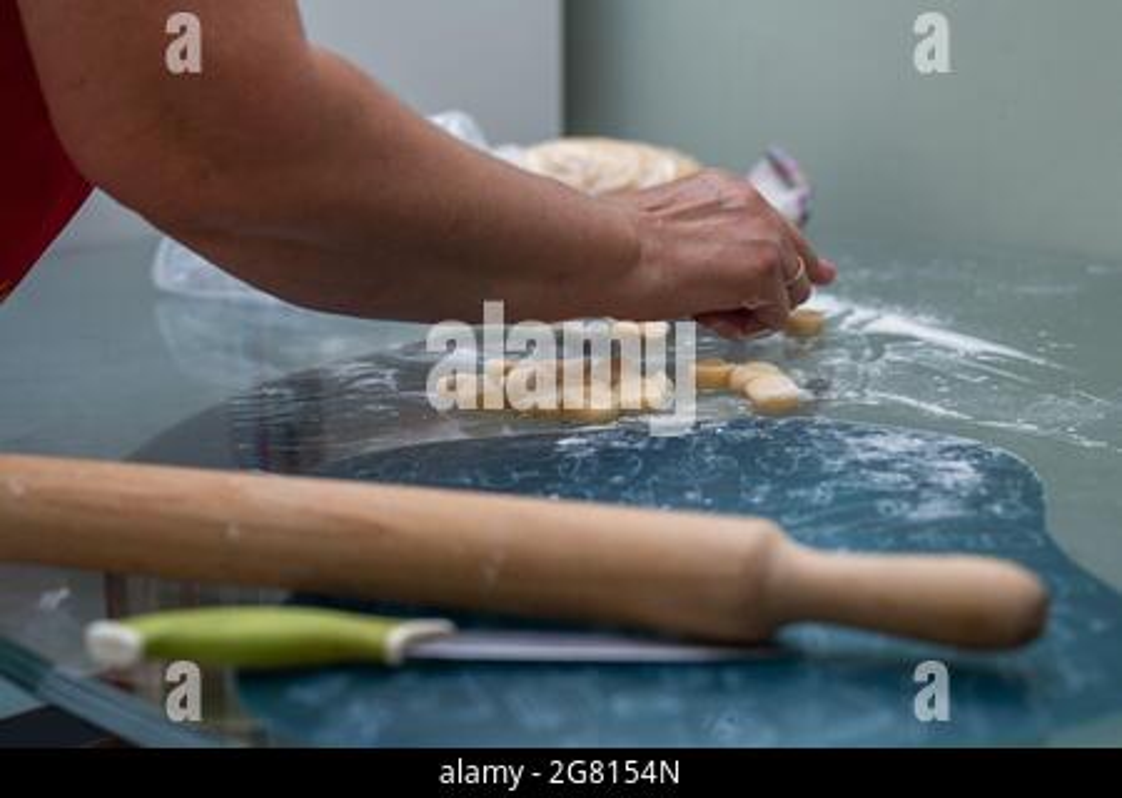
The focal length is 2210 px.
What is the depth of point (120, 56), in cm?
76.3
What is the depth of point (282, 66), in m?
0.781
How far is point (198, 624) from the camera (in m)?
0.681
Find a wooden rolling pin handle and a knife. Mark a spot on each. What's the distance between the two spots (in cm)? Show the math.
Wooden rolling pin handle: pixel (913, 597), depth ~ 66.7 cm
Knife: pixel (370, 642), depth ~ 68.7 cm
Offset across the image ~ 16.6 cm
Depth offset = 68.7 - 66.7 = 2.0 cm
Distance = sqrt(offset across the image**2 + depth offset**2) = sqrt(16.6**2 + 2.0**2) = 16.7 cm
